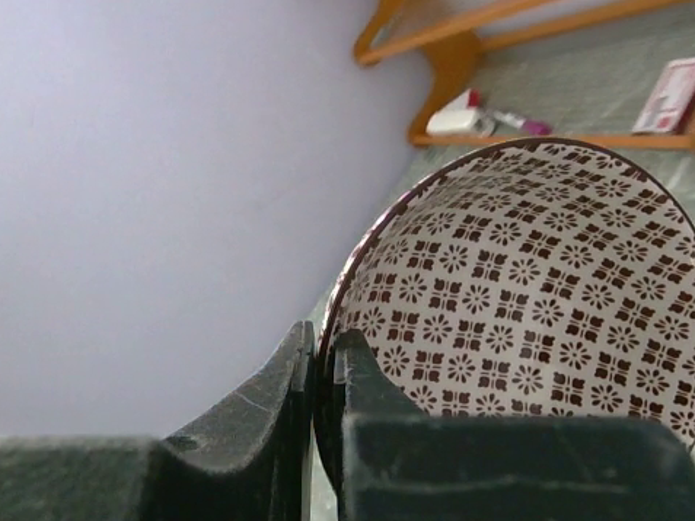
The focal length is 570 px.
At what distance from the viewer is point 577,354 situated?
0.190 m

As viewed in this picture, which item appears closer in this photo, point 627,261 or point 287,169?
point 627,261

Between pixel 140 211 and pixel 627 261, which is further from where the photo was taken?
pixel 140 211

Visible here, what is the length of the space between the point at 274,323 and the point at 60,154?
379 mm

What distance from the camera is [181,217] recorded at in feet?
2.659

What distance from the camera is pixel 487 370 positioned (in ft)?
0.638

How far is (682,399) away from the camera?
17.3 cm

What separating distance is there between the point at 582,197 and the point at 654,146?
1.098 ft

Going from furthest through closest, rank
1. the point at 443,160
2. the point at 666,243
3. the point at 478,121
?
the point at 443,160 > the point at 478,121 > the point at 666,243

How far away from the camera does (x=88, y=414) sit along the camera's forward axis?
825 mm

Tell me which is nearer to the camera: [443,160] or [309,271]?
[443,160]

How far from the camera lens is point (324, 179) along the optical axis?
863mm

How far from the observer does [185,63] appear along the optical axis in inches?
30.38

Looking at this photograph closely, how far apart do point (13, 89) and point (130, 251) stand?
24.6 cm

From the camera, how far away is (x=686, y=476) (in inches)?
1.28

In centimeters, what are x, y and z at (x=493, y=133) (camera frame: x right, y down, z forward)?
(17.6, -15.4, 69.2)

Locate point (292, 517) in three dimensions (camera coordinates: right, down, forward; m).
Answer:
(-0.008, 0.038, 0.084)

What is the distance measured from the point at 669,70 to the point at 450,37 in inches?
16.21

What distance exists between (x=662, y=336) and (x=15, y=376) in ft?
2.738

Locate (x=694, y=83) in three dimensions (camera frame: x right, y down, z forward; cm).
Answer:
(27.3, -13.9, 44.5)

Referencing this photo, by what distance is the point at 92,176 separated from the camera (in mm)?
764

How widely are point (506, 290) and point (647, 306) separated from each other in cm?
4.4

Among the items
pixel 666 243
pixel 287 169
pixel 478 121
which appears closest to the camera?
pixel 666 243
